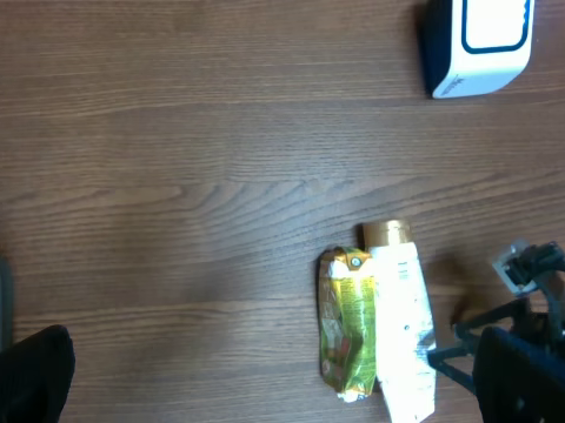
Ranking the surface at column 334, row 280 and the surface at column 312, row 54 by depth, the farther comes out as the surface at column 312, row 54.
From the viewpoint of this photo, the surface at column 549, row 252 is 0.319 m away.
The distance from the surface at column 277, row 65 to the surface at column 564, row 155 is 0.357 m.
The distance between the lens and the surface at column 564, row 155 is 0.464 m.
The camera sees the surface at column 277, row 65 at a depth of 0.428 m.
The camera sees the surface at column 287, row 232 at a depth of 0.411 m.
